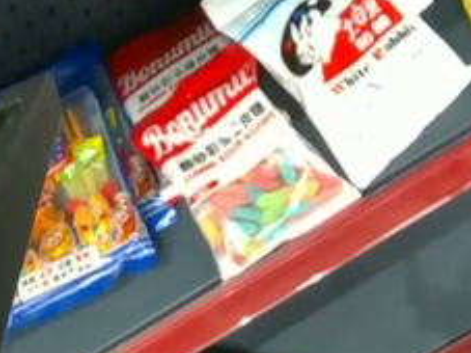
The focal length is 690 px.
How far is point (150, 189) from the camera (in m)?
0.591
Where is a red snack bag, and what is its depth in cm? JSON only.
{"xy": [218, 140], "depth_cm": 56.1}
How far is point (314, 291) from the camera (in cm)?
92.1
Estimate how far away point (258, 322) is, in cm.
92.4
